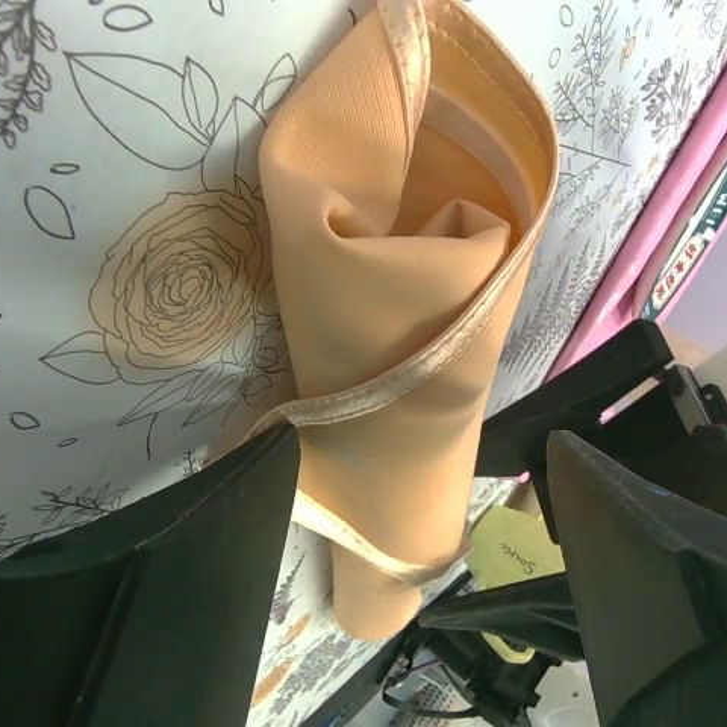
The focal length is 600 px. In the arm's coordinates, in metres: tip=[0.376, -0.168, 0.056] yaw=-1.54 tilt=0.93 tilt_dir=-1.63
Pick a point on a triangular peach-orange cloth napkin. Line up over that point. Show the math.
Triangular peach-orange cloth napkin: pixel (415, 82)
Going straight down, the gripper lands at: (310, 367)
Offset right in the image: about 0.027 m
Offset up in the image: about 0.073 m
Image right, in the arm's axes = (cos(yaw), sin(yaw)) = (cos(-1.54), sin(-1.54)) = (0.031, -1.000)
Image up, in the arm's axes = (-sin(yaw), cos(yaw)) = (1.000, 0.031)
Move = offset right * image right + offset up * image up = 0.027 * (0.031, -1.000) + 0.073 * (1.000, 0.031) = (0.074, -0.025) m
New position = tip + move = (0.376, -0.168) + (0.074, -0.025) = (0.450, -0.193) m
Distance to move = sqrt(0.074^2 + (-0.025)^2) = 0.078 m
Lined up already (within 0.02 m)? 0.078 >= 0.02, so no
